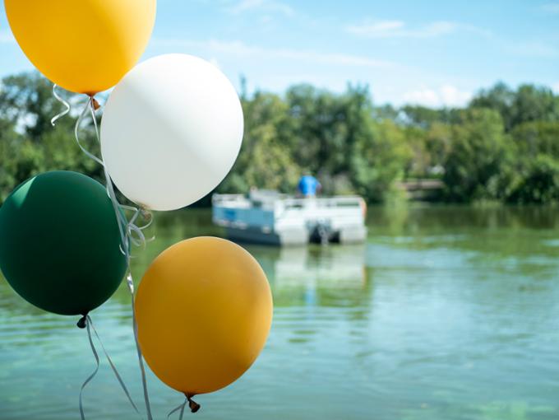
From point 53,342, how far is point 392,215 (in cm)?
2574

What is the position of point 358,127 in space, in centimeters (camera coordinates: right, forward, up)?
(469, 4462, 494)

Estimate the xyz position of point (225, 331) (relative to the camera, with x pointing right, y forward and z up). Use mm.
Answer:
(-223, 3098, -503)

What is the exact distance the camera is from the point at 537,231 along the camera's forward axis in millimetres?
22250

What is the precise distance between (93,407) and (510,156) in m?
44.0

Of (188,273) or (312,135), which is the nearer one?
(188,273)

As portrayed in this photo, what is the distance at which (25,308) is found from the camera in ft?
32.0

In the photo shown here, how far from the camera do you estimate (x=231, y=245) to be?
10.7 ft

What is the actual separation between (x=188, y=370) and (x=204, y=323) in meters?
0.22

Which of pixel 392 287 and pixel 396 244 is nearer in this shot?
pixel 392 287

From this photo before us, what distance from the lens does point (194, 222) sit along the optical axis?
26656 mm

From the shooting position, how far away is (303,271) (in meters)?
13.5

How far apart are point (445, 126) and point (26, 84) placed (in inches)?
1361

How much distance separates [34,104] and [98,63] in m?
38.9

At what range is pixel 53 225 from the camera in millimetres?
3053

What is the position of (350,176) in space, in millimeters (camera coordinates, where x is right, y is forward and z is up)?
(4216, 44281, 1974)

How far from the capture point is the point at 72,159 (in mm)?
32000

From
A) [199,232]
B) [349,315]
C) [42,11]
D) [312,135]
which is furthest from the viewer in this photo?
[312,135]

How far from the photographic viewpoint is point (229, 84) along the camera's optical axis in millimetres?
3178

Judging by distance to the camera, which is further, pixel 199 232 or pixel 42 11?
pixel 199 232

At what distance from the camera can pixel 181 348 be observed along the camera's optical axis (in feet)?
10.1

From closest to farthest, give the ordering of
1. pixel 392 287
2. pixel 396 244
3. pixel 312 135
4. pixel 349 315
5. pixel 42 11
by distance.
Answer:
1. pixel 42 11
2. pixel 349 315
3. pixel 392 287
4. pixel 396 244
5. pixel 312 135

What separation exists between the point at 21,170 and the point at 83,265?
96.7 ft
